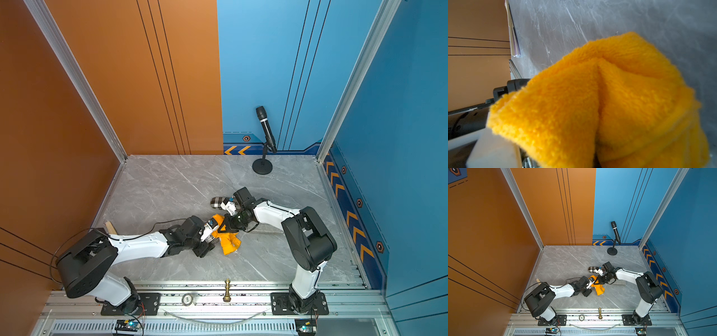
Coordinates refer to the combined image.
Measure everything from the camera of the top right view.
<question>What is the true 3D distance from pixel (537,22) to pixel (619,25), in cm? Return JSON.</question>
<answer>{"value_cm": 20.7}</answer>
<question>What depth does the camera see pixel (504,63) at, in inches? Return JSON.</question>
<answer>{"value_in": 22.5}</answer>
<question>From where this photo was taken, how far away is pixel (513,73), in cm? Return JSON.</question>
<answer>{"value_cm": 54.7}</answer>
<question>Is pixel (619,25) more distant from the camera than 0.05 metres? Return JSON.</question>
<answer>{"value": true}</answer>
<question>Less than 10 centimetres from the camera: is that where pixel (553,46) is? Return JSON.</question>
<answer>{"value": false}</answer>
